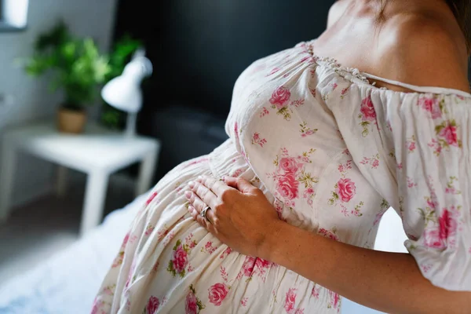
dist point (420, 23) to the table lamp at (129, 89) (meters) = 1.7
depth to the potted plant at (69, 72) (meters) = 3.1
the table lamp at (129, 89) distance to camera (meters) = 3.1
